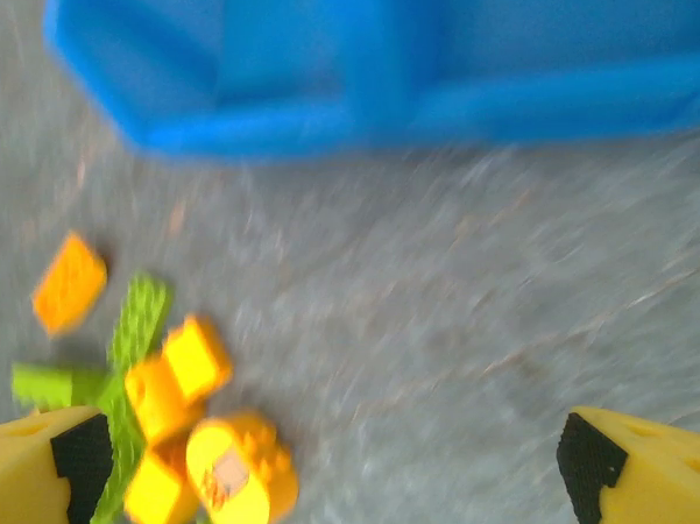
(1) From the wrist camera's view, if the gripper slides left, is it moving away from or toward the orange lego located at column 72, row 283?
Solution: Toward
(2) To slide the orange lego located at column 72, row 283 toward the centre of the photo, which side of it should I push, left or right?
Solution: Left
